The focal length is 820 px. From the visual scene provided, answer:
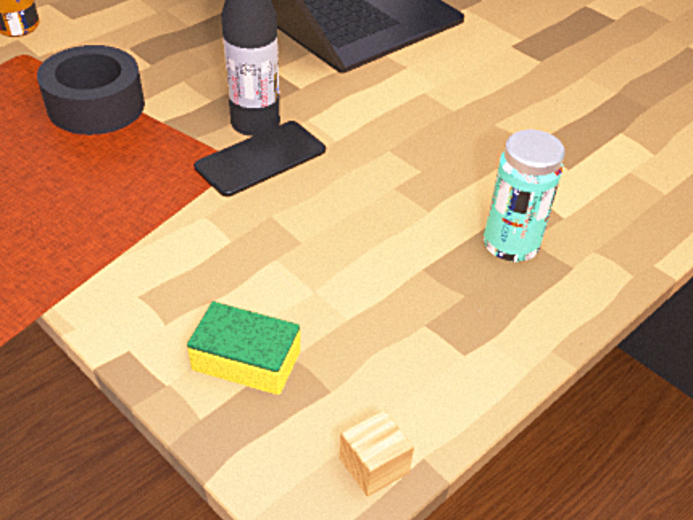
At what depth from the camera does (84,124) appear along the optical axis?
3.250 ft

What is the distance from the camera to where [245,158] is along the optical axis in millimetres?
967

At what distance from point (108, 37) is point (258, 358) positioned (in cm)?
62.7

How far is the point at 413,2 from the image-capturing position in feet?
4.042

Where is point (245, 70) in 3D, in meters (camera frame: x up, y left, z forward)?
(0.210, 0.111, 0.949)

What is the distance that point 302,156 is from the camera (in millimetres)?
973

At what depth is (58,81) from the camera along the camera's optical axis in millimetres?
1019

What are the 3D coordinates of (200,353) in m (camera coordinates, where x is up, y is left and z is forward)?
(-0.083, 0.129, 0.731)

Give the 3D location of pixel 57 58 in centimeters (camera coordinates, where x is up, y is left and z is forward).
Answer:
(23.7, 34.4, 102.4)

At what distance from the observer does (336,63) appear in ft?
3.586

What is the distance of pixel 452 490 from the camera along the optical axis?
2.278 feet

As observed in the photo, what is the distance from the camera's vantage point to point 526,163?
30.84 inches

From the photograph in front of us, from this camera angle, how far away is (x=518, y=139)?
31.77 inches
